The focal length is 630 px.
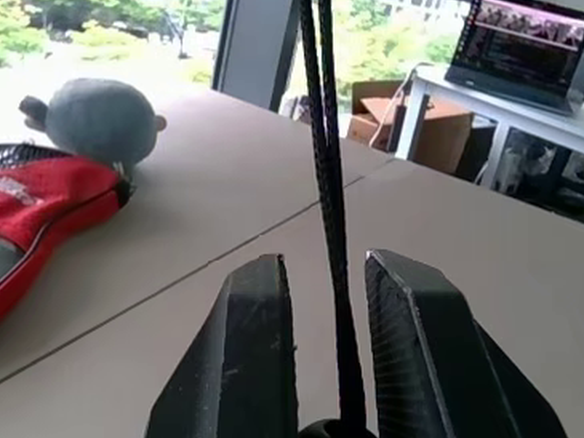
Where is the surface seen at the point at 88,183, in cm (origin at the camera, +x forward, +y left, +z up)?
(40.2, 13.1, 2.3)

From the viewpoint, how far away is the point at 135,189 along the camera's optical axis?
47.2 cm

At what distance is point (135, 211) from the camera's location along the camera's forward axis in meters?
0.440

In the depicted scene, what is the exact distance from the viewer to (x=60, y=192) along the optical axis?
38.2 centimetres

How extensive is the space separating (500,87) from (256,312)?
52.41 inches

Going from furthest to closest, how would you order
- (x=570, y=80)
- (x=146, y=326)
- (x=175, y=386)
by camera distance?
(x=570, y=80) > (x=146, y=326) > (x=175, y=386)

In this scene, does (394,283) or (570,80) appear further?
(570,80)

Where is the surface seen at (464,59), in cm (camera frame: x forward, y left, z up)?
(132.0, -35.3, 32.6)

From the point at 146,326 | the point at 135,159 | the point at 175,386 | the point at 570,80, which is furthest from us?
the point at 570,80

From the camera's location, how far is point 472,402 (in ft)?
0.211

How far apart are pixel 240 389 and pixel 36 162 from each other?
1.266 feet

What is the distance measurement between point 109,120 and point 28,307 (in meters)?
0.195

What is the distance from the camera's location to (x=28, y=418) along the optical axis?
0.253 m

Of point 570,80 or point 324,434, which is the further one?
point 570,80

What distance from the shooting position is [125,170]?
0.489 metres

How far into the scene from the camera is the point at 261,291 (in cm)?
8.1

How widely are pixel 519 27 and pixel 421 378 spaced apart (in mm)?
1341

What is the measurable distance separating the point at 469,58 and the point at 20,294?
3.880 ft

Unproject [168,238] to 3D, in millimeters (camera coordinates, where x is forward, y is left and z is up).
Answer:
(415, 81, -13)

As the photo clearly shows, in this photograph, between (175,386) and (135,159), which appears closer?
(175,386)

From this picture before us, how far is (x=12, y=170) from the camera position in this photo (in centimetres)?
39.6

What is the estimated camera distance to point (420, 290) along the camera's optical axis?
8.0 cm

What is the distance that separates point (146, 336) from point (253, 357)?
0.263 m
